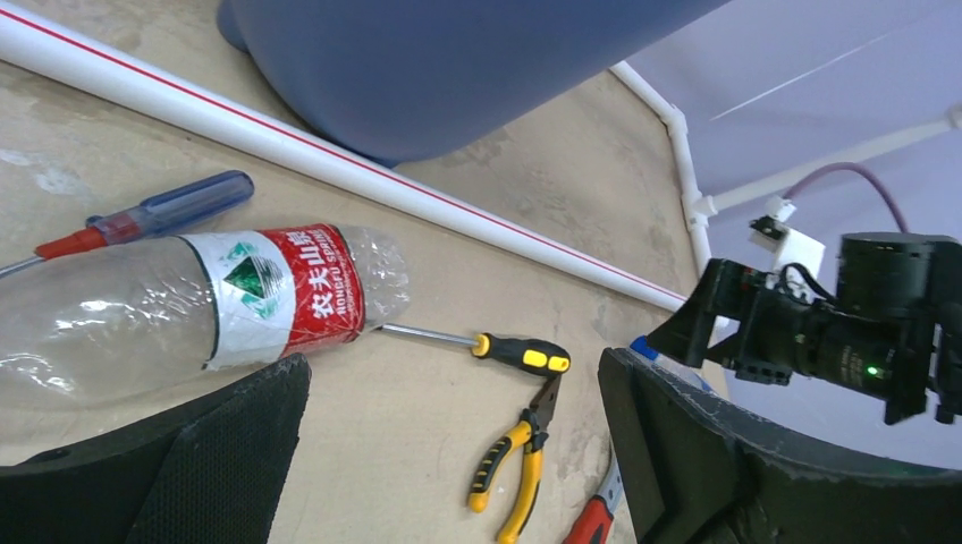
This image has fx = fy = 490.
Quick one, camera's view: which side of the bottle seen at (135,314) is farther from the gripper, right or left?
Left
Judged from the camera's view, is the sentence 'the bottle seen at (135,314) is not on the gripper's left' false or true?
False
